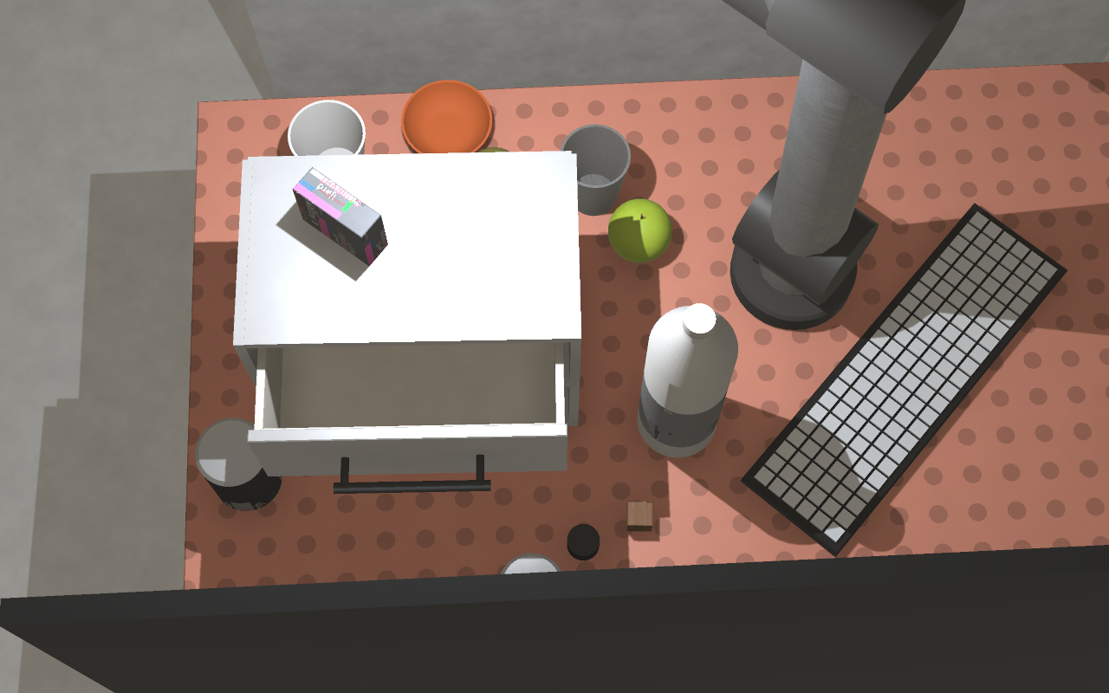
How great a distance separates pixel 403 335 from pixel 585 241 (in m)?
0.396

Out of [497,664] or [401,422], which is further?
[401,422]

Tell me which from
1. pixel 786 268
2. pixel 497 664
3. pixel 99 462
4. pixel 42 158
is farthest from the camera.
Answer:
pixel 42 158

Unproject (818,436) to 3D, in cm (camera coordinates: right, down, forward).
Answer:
(28.8, 9.8, 179.3)

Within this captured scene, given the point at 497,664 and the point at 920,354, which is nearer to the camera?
the point at 497,664

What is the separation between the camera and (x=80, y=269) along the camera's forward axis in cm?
279.7

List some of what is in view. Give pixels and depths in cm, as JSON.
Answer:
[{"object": "cup", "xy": [327, 130], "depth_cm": 189.8}]

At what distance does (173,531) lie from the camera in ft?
8.661

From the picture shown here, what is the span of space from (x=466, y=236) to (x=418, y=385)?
0.177m

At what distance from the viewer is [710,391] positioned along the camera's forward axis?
159.8 centimetres

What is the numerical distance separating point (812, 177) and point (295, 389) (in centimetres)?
56.4

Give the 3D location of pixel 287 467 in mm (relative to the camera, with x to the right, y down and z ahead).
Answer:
(-263, 119, 1616)

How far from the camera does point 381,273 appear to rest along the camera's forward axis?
157.9 cm

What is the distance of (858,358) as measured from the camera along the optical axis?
71.83 inches

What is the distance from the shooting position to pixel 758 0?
1488 millimetres

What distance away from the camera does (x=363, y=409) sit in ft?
5.475

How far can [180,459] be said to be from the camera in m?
2.681

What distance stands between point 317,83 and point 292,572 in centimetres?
109.6
